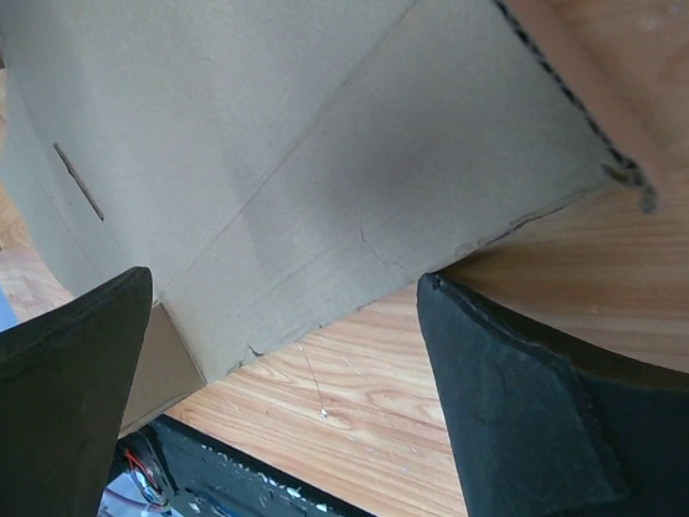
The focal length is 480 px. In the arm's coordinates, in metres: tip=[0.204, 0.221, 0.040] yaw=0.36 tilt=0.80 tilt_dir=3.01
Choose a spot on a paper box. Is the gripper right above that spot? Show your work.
Paper box: pixel (267, 107)
Where the gripper would land: (333, 236)
Offset right in the picture ≈ -0.030 m
Offset up in the picture ≈ 0.041 m
Picture right, in the arm's axes = (cos(yaw), sin(yaw)) = (cos(0.36), sin(0.36)) = (0.936, 0.352)
Picture up, in the arm's axes = (-sin(yaw), cos(yaw)) = (-0.352, 0.936)
Move = offset right · picture right + offset up · picture up = -0.030 · (0.936, 0.352) + 0.041 · (-0.352, 0.936) = (-0.043, 0.028) m
Goal = tip + move = (0.204, 0.221) + (-0.043, 0.028) = (0.161, 0.249) m
Distance to move = √((-0.043)² + 0.028²) = 0.051 m
Lined up (within 0.02 m)? 0.051 ≥ 0.02, so no
